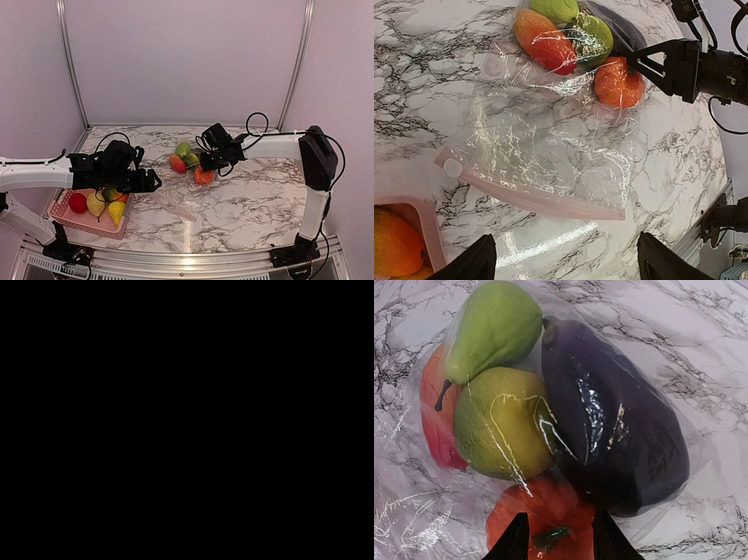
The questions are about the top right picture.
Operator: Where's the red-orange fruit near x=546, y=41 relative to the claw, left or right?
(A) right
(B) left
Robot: B
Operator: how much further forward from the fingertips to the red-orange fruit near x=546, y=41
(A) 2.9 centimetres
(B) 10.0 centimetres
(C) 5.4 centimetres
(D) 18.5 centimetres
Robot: D
